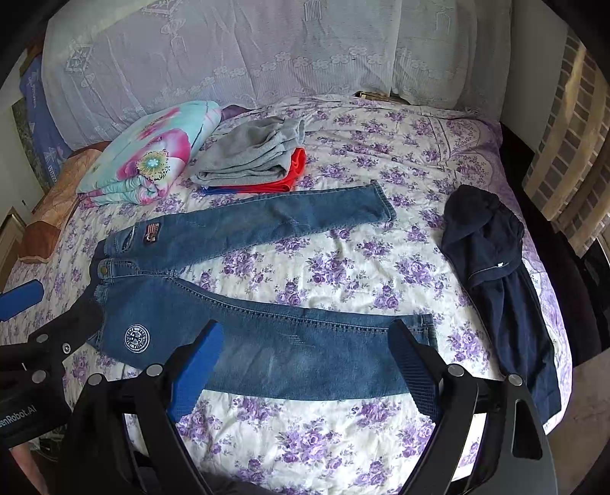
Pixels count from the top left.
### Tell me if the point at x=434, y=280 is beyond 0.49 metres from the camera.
no

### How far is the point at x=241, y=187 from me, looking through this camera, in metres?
0.525 metres

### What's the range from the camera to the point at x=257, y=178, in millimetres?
500 millimetres

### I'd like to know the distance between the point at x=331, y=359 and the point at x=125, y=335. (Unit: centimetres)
35.5 centimetres

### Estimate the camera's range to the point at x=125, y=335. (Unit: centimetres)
31.0 centimetres

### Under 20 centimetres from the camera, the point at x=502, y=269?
no

